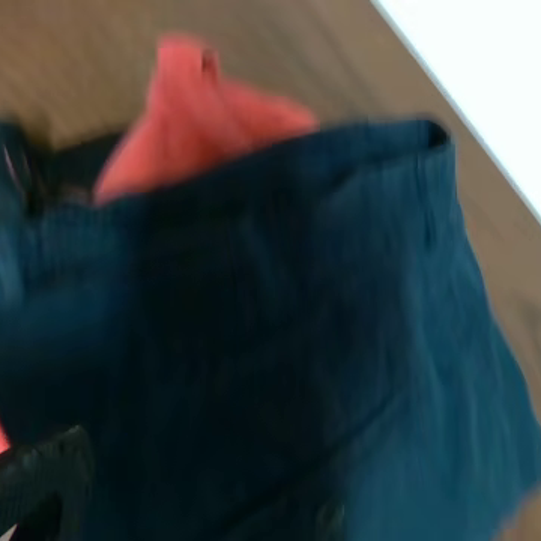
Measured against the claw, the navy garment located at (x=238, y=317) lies left.
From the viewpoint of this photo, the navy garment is 7.8 in away.
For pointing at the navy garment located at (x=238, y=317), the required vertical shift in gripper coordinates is down.
